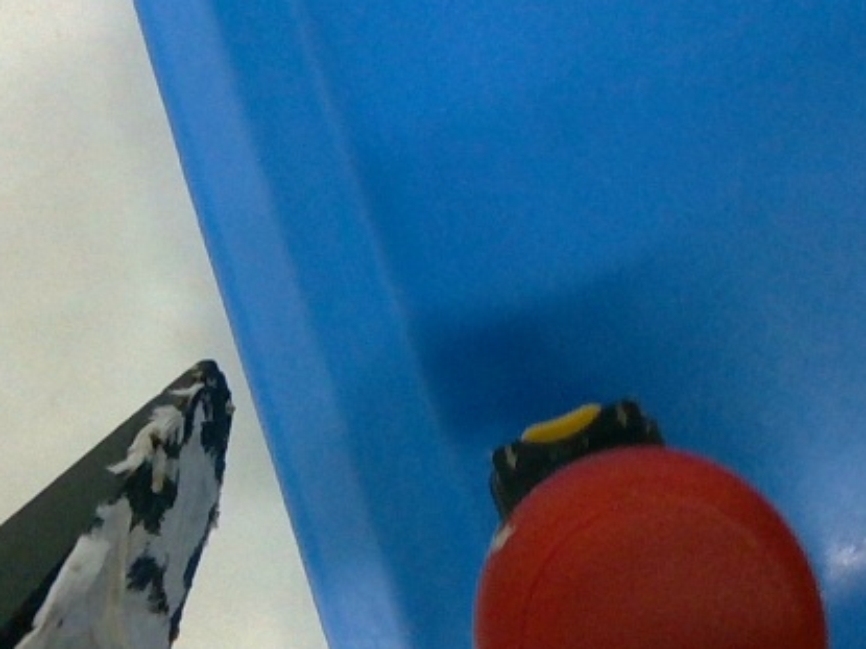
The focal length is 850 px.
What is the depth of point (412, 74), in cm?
17.8
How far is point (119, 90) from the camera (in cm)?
18.3
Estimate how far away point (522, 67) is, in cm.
17.8
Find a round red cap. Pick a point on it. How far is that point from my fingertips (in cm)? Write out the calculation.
Where the fingertips would meet: pixel (585, 395), depth ≈ 10.0 cm
Round red cap: pixel (650, 570), depth ≈ 8.1 cm
Ahead = object depth - fingertip depth = 8.1 - 10.0 = -1.9 cm
Right of the fingertips ≈ 0.4 cm
Down from the fingertips ≈ 1.2 cm
Straight-line distance = √(ahead² + right² + down²) = √((-1.9)² + 0.4² + 1.2²) = 2.3 cm
